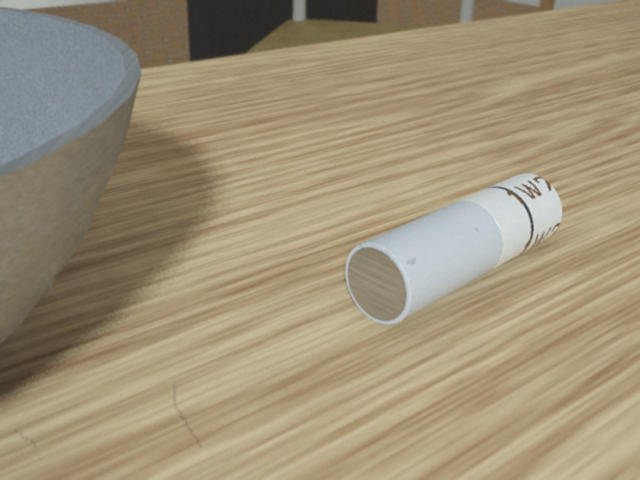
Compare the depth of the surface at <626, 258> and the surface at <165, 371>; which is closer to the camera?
surface at <165, 371>

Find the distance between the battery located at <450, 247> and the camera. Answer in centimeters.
18.9

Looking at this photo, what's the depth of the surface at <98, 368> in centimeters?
17.0

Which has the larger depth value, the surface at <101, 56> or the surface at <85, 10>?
surface at <85, 10>

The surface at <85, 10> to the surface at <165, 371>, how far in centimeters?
465.7

